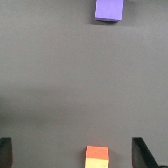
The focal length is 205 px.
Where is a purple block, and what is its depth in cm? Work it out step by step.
Location: (109, 5)
Edges: (95, 5), (122, 7)
Apparent size = √((122 − 95)² + (7 − 5)²) = 27 px
True size ≈ 6.1 cm
Distance = focal length × true size ÷ apparent size = 205 × 6.1 ÷ 27 = 46.3 cm
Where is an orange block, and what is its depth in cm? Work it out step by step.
Location: (96, 162)
Edges: (84, 162), (108, 164)
Apparent size = √((108 − 84)² + (164 − 162)²) = 24 px
True size ≈ 6.2 cm
Distance = focal length × true size ÷ apparent size = 205 × 6.2 ÷ 24 = 53.0 cm
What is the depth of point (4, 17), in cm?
54.7
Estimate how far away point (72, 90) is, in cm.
56.5
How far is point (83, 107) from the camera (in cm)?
57.0
